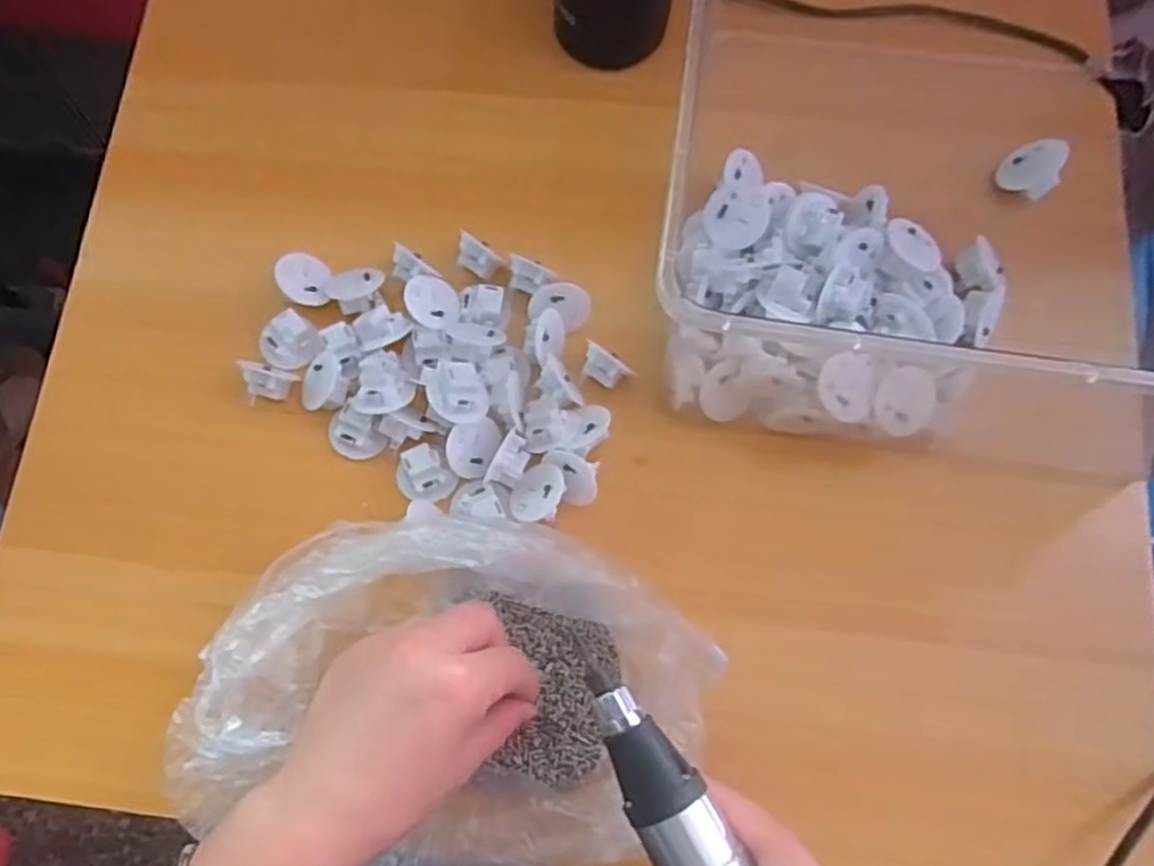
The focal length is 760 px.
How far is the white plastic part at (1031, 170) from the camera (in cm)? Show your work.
Edges: (994, 170), (1063, 170)
Physical size ~ 3.9 cm
Apparent size = 1063 - 994 = 69 px
Depth = focal length * physical size / apparent size = 760 * 3.9 / 69 = 43.0 cm
